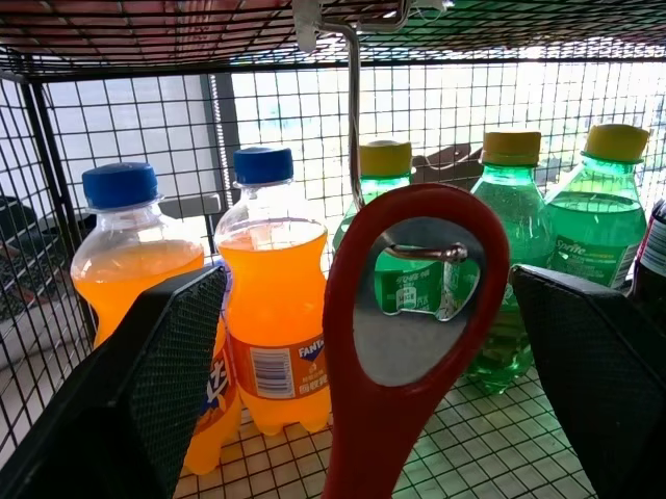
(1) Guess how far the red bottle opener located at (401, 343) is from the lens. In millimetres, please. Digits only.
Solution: 93
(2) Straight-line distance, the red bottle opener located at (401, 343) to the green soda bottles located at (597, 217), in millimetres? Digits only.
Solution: 210
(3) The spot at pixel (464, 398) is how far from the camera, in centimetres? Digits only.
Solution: 26.5
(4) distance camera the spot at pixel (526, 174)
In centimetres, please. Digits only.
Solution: 23.8
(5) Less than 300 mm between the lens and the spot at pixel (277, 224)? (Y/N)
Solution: Y
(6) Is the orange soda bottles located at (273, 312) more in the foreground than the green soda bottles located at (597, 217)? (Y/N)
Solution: Y
